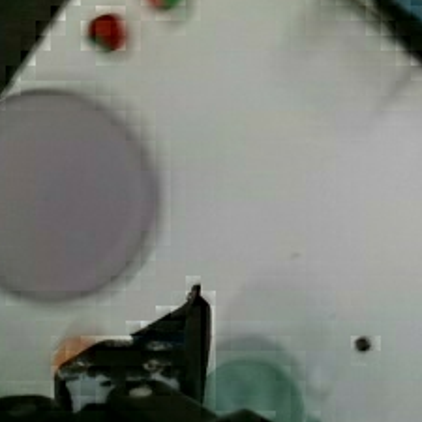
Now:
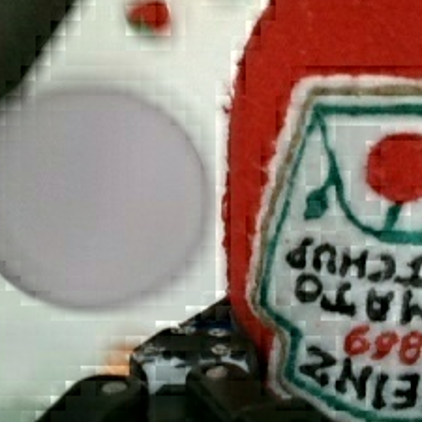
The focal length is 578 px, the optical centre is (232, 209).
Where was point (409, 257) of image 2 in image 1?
out of view
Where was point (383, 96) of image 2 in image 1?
out of view
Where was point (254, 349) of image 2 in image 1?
on the gripper
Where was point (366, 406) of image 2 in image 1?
out of view
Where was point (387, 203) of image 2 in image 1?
out of view
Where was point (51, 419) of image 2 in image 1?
on the gripper
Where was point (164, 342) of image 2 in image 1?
on the gripper
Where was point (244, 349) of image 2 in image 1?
on the gripper
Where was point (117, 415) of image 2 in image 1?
on the gripper
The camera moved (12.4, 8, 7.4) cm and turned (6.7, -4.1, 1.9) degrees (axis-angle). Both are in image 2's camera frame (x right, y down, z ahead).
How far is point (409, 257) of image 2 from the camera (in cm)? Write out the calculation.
In image 1: out of view, so can't triangulate
Depth: about 10.8 cm
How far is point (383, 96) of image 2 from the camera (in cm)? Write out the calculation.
In image 1: out of view, so can't triangulate
Depth: about 10.5 cm
